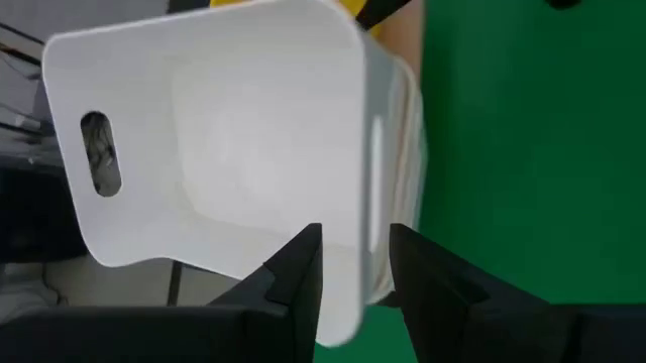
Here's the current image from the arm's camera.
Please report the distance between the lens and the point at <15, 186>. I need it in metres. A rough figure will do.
1.76 m.

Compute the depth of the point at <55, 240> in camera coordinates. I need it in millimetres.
1915 mm.

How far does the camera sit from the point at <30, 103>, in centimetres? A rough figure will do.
246 cm.

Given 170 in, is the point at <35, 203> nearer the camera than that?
Yes.

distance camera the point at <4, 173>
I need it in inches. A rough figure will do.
68 in.

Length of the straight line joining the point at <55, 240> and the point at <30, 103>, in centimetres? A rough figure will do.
127 cm.

